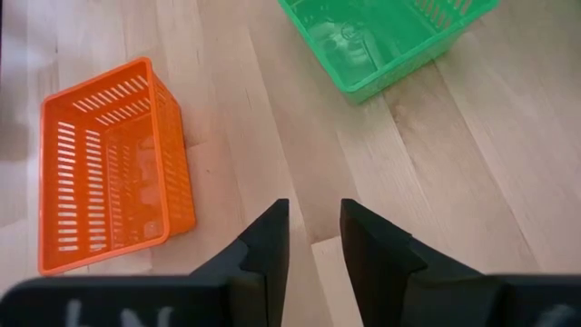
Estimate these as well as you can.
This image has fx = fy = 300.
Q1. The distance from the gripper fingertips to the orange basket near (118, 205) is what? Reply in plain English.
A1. About 0.242 m straight-line.

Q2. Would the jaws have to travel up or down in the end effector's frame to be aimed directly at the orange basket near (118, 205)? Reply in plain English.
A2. Shift down.

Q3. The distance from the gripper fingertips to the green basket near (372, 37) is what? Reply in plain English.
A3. About 0.204 m straight-line.

